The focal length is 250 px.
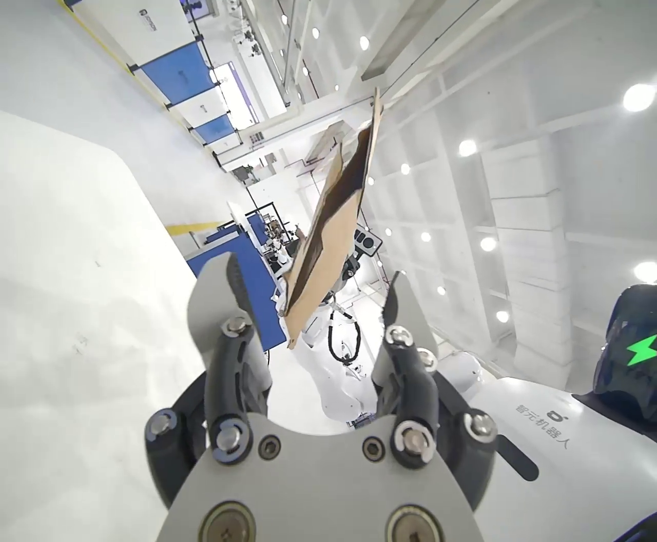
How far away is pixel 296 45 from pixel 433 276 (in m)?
5.99

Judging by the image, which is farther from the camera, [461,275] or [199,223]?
[461,275]

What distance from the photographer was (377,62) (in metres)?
4.05

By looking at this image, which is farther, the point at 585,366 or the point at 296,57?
the point at 296,57

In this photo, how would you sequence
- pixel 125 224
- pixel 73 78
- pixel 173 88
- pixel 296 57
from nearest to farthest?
1. pixel 125 224
2. pixel 73 78
3. pixel 173 88
4. pixel 296 57

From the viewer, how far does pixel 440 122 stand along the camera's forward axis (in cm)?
369.2

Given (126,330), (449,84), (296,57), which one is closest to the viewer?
(126,330)

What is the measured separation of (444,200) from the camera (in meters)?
4.34

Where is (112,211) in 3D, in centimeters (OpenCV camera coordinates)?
(-38.4, -12.2, 43.4)

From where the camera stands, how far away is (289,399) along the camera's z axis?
350.0 cm

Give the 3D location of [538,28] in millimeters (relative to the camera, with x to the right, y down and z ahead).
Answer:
(2146, -2441, 2059)

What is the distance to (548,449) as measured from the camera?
28.1 cm

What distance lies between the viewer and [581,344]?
3250 millimetres

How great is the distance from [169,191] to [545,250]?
188.67 inches

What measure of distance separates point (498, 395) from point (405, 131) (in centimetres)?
516.6

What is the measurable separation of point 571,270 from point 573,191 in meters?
1.06

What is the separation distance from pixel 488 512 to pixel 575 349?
15.710ft

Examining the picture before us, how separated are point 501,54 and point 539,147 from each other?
112.9 cm

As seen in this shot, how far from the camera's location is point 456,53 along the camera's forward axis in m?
2.91

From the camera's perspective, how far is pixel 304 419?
3.74 meters

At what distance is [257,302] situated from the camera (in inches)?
49.42

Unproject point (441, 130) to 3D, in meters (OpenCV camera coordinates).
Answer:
(1.906, -2.312, 3.753)

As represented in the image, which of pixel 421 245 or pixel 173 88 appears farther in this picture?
pixel 421 245
